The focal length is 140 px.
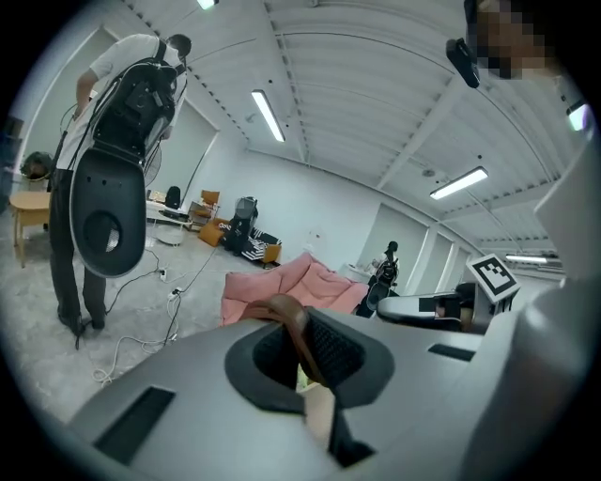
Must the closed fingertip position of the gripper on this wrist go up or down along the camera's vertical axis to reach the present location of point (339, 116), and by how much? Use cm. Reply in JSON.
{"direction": "up", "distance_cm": 193.0}

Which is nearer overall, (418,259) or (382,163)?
(382,163)

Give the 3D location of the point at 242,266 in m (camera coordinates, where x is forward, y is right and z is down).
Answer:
(2.489, -1.076, 0.505)

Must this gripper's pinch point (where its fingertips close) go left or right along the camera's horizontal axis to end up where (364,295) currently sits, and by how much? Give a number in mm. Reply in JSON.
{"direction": "right", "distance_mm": 382}

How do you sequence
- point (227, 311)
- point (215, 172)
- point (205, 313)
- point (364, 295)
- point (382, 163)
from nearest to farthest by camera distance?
point (227, 311), point (364, 295), point (205, 313), point (382, 163), point (215, 172)

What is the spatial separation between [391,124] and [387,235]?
2353 millimetres

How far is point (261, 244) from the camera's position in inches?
116.29

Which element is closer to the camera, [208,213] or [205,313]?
[205,313]

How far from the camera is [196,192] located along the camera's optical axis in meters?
2.951

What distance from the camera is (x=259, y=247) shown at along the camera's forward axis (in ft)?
9.329

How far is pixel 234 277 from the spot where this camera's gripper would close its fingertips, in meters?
0.844

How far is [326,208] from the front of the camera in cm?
323.3

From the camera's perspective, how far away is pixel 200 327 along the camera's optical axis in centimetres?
87.8

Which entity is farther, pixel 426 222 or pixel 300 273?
pixel 426 222

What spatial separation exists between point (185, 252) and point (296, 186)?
2726 mm

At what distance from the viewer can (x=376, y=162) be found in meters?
2.434

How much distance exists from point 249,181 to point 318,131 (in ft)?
7.232

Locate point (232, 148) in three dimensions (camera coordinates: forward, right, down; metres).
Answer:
(3.293, -1.884, -2.489)

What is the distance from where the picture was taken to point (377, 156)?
7.312 feet

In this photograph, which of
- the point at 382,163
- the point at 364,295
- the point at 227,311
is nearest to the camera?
the point at 227,311

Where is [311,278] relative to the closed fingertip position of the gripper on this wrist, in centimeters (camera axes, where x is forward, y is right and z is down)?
(95.5, 7.2, 25.1)

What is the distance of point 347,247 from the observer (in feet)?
10.245

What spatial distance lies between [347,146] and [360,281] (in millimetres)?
2663

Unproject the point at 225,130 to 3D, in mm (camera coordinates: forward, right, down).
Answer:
(2783, -1879, -2736)

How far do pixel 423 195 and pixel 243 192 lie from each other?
443.9 centimetres

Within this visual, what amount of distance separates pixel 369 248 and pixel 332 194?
1.524 metres

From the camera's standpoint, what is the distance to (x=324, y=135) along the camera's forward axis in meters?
2.327
